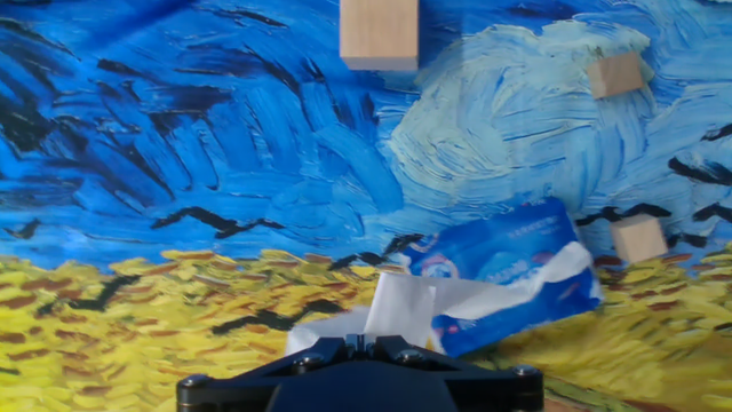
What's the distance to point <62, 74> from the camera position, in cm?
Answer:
about 46.6 cm
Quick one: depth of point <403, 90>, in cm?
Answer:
about 44.5 cm
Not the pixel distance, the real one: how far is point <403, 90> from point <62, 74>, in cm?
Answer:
about 30.6 cm
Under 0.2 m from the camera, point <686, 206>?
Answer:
no
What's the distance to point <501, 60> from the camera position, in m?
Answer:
about 0.440 m
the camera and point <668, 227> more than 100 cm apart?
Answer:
no
